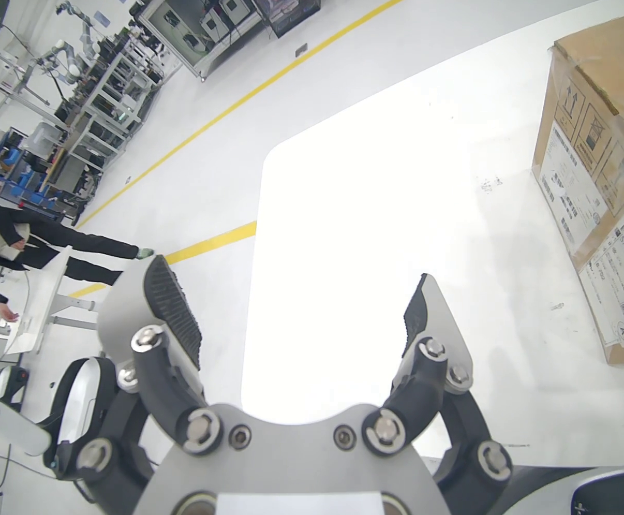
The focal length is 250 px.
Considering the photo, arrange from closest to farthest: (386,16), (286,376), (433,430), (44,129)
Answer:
(433,430), (286,376), (386,16), (44,129)

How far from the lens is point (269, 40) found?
2.330 m

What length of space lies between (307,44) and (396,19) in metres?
0.748

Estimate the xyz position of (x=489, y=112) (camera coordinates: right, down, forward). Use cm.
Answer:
(26.1, -21.4, 36.5)

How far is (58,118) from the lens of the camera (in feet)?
11.684

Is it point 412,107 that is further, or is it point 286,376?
point 412,107

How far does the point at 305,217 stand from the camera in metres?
0.471

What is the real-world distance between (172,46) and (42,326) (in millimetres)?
3131

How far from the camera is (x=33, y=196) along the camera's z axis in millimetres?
3614

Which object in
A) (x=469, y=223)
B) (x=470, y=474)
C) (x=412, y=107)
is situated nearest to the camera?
(x=470, y=474)

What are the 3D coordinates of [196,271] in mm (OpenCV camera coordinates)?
(-770, 96, 1594)

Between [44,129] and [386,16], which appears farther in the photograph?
[44,129]

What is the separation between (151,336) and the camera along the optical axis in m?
0.074

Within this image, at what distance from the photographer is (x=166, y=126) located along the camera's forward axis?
3.081 meters

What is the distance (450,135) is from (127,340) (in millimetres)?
463

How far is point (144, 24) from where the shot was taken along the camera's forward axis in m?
2.368

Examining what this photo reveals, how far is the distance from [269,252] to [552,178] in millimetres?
409

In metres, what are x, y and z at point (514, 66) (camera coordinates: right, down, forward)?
(0.311, -0.293, 0.368)

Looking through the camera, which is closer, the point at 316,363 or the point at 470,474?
the point at 470,474

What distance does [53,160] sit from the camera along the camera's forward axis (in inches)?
141.63

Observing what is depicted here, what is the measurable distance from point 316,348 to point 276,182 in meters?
0.366

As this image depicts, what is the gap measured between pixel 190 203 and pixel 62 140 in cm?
388.6

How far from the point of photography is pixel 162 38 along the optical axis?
2.510m
